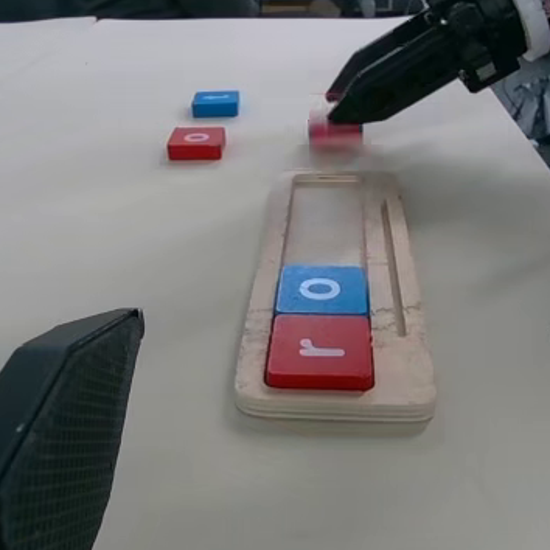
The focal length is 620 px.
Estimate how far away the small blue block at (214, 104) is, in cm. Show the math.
True span ≈ 2.9 cm
Edge pixels: (193, 104), (238, 104)
Apparent span = 238 - 193 = 45 px
Depth = focal length · true span / apparent span = 620 · 2.9 / 45 = 40.0 cm
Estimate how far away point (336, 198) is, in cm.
27.9
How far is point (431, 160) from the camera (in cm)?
33.1
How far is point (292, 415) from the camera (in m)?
0.168
